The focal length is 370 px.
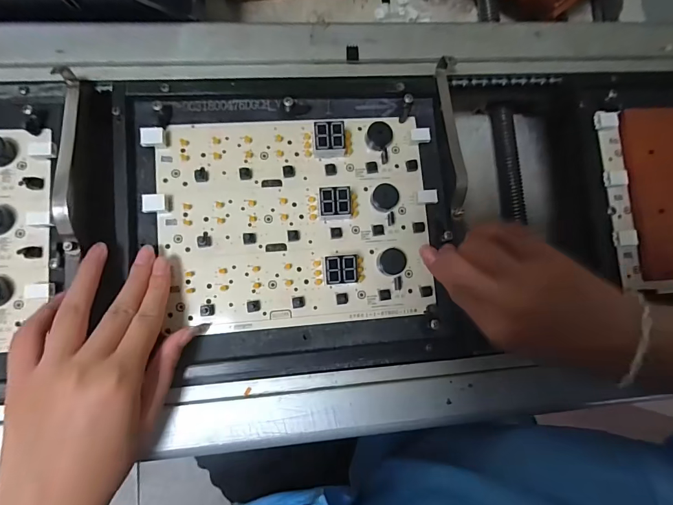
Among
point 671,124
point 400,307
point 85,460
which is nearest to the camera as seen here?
point 85,460

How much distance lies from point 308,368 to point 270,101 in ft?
0.721

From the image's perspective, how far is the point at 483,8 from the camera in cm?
42.3

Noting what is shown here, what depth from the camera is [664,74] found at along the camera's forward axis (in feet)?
1.081

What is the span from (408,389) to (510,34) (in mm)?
316

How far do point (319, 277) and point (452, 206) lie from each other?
0.122 metres

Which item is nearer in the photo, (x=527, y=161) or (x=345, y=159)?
(x=345, y=159)

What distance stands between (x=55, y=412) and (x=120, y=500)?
0.946m

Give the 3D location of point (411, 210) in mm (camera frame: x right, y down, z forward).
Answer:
(62, -35, 310)

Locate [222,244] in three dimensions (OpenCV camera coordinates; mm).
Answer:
(-89, -6, 290)

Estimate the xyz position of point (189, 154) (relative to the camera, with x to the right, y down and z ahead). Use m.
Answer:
(-0.118, -0.079, 0.297)

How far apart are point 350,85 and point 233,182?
5.07 inches

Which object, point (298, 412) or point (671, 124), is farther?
point (671, 124)

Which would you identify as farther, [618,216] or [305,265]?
[618,216]

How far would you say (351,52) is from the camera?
310 millimetres

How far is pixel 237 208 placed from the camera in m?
0.296

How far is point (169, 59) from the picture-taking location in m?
0.305

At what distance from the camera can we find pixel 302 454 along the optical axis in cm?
45.4

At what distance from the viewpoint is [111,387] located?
0.207 meters

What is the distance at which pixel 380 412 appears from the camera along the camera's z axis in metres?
0.281

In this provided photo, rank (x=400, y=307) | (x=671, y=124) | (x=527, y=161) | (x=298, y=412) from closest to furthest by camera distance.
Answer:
(x=298, y=412) → (x=400, y=307) → (x=671, y=124) → (x=527, y=161)

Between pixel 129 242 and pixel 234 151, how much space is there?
0.350ft

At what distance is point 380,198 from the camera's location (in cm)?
30.2
